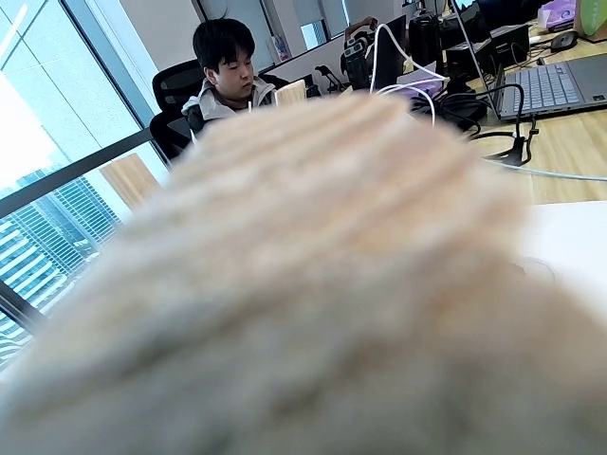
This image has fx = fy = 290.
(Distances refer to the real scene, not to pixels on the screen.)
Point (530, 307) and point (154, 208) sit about 8.6 centimeters from each other.
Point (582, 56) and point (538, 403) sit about 110.3 centimeters from each other.
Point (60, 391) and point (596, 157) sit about 57.6 centimeters from each other.
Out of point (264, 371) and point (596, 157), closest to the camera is point (264, 371).
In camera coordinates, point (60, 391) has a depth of 3.8 centimeters.
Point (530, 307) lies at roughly 6.1 centimeters from the camera.
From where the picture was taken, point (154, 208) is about 6.7 centimeters away.
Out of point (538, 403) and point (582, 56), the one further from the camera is point (582, 56).
